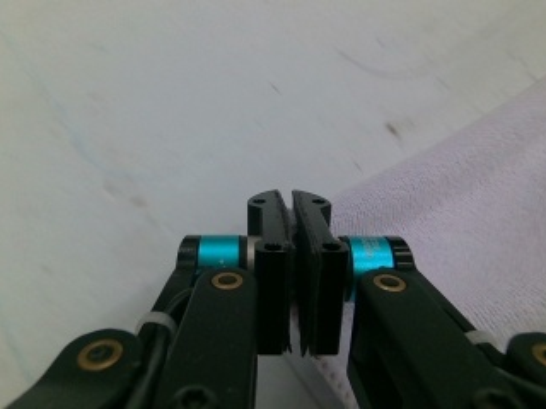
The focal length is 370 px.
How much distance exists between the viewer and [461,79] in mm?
185

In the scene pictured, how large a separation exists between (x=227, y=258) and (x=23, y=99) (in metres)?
0.154

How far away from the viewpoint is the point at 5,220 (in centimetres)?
13.9

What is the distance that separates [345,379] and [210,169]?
94 millimetres

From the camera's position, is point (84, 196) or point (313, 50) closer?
point (84, 196)

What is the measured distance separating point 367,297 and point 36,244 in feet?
0.415

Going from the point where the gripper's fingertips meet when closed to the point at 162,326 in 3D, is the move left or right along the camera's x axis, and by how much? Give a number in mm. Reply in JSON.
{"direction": "left", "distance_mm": 21}

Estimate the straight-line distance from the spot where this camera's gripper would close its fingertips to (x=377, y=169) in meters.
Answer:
0.064

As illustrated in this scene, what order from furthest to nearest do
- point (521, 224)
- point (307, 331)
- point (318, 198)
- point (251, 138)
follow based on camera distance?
1. point (251, 138)
2. point (521, 224)
3. point (318, 198)
4. point (307, 331)

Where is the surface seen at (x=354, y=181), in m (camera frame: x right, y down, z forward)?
(0.033, -0.009, 0.154)

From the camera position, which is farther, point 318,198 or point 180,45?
point 180,45

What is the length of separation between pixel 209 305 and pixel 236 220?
81 mm

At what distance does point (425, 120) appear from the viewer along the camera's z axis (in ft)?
0.563

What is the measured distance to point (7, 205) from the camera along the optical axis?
0.143m

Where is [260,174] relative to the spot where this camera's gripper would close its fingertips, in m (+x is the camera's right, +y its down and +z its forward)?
(-0.008, -0.020, 0.040)

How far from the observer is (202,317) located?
0.198ft

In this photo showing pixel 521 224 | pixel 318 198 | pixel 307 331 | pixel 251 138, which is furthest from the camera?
pixel 251 138

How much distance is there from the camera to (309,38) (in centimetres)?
19.6

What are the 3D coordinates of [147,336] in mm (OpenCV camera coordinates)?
(-21, 22, 60)

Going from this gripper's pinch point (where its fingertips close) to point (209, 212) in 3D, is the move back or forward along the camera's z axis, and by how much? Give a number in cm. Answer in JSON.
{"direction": "forward", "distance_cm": 3.1}

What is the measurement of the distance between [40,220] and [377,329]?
0.440 feet

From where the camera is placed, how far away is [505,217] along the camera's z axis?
0.431 feet

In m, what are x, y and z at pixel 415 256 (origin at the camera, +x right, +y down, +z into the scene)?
(0.045, 0.016, 0.119)

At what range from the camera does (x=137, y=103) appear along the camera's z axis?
171 mm

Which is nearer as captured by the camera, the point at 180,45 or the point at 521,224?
the point at 521,224

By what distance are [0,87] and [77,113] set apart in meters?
0.046

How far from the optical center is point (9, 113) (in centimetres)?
16.5
